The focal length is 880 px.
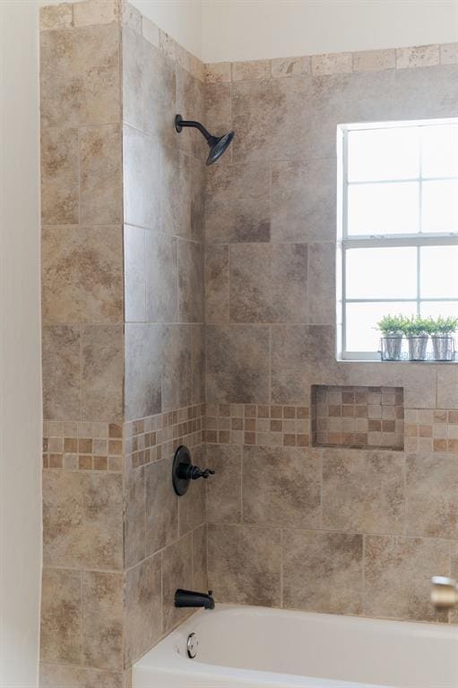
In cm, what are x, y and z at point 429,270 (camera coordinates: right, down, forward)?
(80, -29, 352)

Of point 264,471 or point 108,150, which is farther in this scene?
point 264,471

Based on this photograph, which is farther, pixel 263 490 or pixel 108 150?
pixel 263 490

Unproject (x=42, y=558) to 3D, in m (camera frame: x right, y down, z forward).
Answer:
(-0.61, 0.70, 2.88)

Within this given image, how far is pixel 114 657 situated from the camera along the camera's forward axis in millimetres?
2797

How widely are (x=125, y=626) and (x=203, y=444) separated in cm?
95

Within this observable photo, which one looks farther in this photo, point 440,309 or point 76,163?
point 440,309

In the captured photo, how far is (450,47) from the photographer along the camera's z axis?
3.29 meters

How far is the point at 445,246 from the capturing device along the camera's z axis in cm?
350

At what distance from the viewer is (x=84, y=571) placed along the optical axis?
283 cm

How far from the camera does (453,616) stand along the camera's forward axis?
3324 millimetres

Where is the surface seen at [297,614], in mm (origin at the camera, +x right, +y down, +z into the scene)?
(265, 1050, 3434)

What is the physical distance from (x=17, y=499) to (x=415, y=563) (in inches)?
60.3

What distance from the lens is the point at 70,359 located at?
2859 millimetres

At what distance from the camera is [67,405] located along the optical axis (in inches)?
113

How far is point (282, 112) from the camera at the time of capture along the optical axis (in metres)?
3.47

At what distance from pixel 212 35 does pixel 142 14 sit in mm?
659

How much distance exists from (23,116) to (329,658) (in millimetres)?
2241

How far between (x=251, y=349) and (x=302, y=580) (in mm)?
928

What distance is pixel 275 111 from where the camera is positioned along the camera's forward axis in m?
3.48

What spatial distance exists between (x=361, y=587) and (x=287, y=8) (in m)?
2.27
